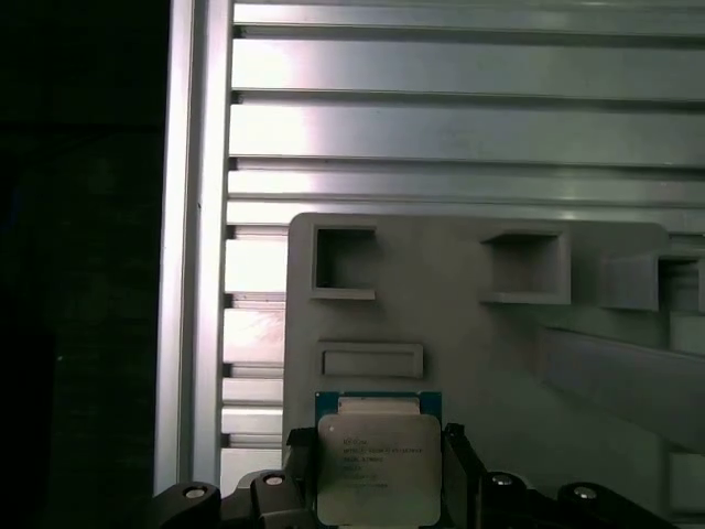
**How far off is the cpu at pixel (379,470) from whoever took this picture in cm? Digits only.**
14.8

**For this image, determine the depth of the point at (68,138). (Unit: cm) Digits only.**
108.6

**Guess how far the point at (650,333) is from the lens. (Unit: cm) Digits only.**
24.8

